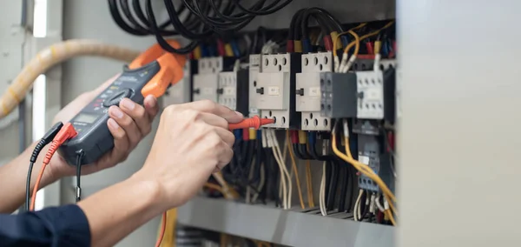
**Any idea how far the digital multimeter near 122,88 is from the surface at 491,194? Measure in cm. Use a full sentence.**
The direct distance between the digital multimeter near 122,88 and the surface at 491,194 works out to 48.7 centimetres.

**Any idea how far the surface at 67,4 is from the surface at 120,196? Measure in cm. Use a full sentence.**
The direct distance between the surface at 67,4 and the surface at 120,196 works out to 45.4 centimetres.

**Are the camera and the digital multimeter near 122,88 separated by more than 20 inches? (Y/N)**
Y.

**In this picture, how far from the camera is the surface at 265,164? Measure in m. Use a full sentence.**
In camera coordinates, the surface at 265,164 has a depth of 1.177 metres.

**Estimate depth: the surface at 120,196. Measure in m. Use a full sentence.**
Along the camera's viewing axis, the surface at 120,196 is 0.867 metres out.

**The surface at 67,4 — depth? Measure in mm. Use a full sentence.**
The surface at 67,4 sits 1228 millimetres from the camera.

